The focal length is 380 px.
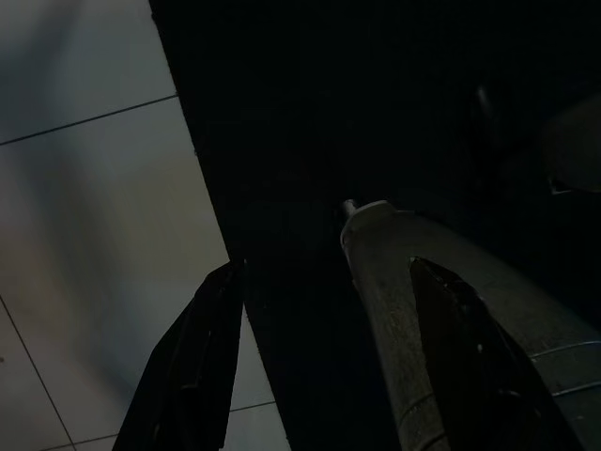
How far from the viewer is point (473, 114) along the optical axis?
0.539 m

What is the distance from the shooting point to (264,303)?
0.631 meters

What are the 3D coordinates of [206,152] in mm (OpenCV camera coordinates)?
(-150, -116, 594)

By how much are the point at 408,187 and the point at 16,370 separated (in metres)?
0.803

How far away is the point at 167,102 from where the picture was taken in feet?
1.927

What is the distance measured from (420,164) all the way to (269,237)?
25.8cm

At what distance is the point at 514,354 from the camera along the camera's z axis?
0.073 m

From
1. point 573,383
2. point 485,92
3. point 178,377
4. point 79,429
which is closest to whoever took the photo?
point 178,377

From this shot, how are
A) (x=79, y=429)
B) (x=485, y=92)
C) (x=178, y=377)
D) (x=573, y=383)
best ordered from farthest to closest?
(x=79, y=429) > (x=485, y=92) > (x=573, y=383) > (x=178, y=377)

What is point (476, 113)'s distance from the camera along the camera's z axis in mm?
538

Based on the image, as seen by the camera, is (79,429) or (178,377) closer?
(178,377)

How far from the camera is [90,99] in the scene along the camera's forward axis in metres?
0.595

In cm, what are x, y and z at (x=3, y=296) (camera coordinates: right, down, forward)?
(-55.1, 13.0, 68.8)

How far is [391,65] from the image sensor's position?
1.786 ft

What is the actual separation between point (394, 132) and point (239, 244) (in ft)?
0.983

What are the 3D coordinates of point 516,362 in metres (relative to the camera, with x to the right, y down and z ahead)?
(0.042, 0.026, 0.072)

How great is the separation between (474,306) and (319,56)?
54.0 centimetres

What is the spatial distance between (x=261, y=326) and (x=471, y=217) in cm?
38.0

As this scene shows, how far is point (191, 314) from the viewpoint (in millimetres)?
81

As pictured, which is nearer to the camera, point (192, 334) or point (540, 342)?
point (192, 334)

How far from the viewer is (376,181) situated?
0.577m

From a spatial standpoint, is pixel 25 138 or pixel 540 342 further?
pixel 25 138
